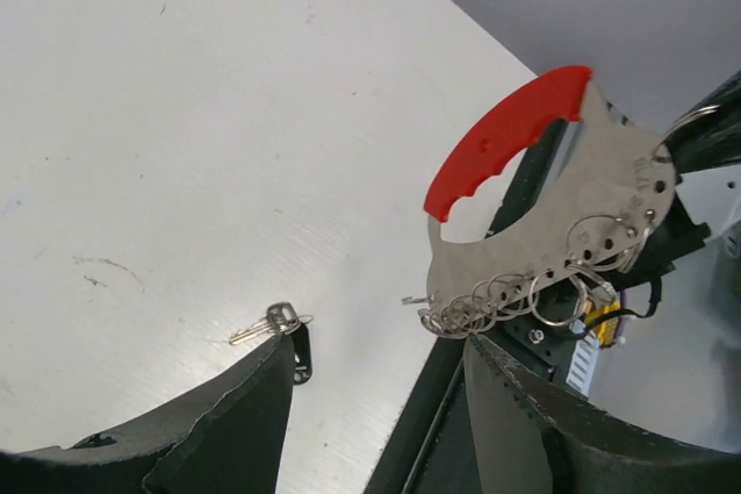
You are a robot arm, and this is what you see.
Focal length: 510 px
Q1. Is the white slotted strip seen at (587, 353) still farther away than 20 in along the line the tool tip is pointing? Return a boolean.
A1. false

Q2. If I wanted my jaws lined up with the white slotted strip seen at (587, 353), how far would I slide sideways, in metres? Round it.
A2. 0.20 m to the right

